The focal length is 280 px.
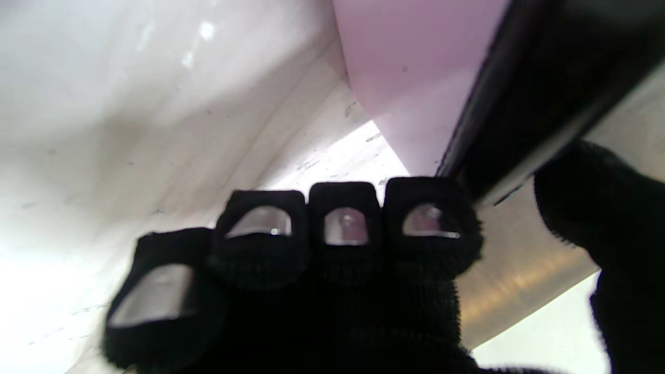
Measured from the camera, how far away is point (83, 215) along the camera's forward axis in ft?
0.346

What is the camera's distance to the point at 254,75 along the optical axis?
9.4cm

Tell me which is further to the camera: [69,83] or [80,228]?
[80,228]

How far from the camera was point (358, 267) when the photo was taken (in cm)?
8.6

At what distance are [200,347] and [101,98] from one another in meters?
0.070

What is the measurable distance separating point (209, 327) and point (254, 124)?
0.074 metres

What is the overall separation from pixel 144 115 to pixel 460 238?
0.100 metres

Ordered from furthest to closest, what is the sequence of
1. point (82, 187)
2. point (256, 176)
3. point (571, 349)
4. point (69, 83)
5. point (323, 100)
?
point (571, 349)
point (256, 176)
point (323, 100)
point (82, 187)
point (69, 83)

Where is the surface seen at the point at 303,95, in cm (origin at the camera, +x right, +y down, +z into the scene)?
(-1.1, -3.7, 11.4)

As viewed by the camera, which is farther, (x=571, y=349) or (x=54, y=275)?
(x=571, y=349)

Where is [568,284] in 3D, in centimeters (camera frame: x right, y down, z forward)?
(27.9, 11.4, 33.0)

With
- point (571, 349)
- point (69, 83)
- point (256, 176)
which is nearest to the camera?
point (69, 83)

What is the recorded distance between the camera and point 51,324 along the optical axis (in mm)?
158

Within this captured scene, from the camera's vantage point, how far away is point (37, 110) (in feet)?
0.226

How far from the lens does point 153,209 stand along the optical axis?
123 mm

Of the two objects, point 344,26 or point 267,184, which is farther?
point 267,184

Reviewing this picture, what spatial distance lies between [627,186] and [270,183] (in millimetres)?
140

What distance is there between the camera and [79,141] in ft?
0.267

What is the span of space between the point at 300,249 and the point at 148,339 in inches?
1.61

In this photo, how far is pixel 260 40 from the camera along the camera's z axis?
85 millimetres

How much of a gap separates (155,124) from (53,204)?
4.6cm

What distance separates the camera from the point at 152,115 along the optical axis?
87 millimetres

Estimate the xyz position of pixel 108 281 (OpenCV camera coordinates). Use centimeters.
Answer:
(-12.1, 5.1, 15.2)
